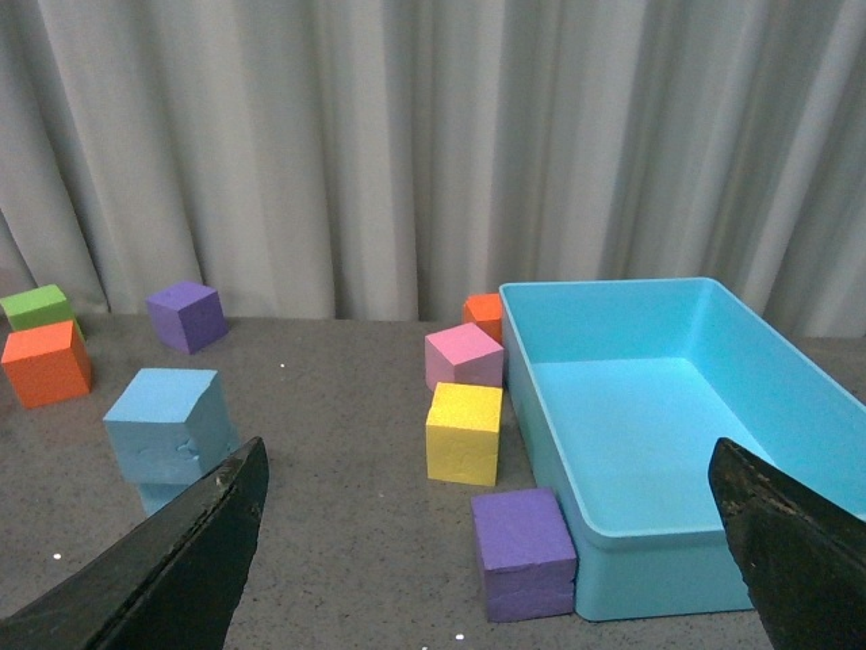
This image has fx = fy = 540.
1. how wide the purple cube at pixel 525,553 is in mm?
It measures about 60 mm.
2. What's the 3D distance the blue blocks at pixel 169,434 to the blue bin at pixel 650,420 in mm?
It comes to 429 mm.
3. Tell me which of the blue bin at pixel 650,420 and the desk at pixel 337,542 is more distant from the lens.
It would be the blue bin.
4. Along the viewing direction, how far away is the blue blocks at pixel 169,434 in mm?
Approximately 371 mm.
